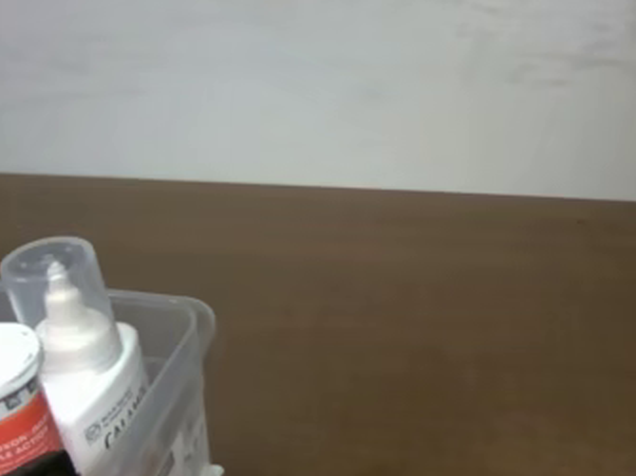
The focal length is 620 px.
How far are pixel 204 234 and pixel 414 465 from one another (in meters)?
0.311

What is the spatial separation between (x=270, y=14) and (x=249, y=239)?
210mm

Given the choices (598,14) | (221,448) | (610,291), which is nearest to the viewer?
(221,448)

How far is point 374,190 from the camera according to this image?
62.9cm

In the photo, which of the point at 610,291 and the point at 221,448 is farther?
the point at 610,291

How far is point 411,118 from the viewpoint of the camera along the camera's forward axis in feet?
1.946

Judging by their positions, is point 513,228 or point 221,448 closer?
point 221,448

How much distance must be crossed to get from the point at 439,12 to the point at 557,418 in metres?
0.371

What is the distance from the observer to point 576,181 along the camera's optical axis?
587mm

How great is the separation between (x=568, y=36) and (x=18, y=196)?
55.3 cm

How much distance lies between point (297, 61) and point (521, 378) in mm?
368

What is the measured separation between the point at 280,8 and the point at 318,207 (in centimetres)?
18.5

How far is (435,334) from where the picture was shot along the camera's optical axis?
0.408m

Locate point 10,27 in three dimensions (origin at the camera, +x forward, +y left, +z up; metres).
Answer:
(0.634, 0.297, 0.205)

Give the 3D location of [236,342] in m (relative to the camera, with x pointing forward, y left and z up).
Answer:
(0.411, 0.053, -0.069)

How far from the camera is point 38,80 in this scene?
0.654m

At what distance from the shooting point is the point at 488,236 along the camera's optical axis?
0.529 m

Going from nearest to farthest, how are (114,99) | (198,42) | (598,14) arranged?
(598,14) < (198,42) < (114,99)

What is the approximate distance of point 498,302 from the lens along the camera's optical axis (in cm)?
43.7

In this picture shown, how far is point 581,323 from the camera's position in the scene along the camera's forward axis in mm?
410

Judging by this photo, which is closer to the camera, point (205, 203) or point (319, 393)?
point (319, 393)

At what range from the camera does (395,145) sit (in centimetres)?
60.9

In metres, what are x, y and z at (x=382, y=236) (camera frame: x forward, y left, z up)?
(0.538, -0.058, 0.001)
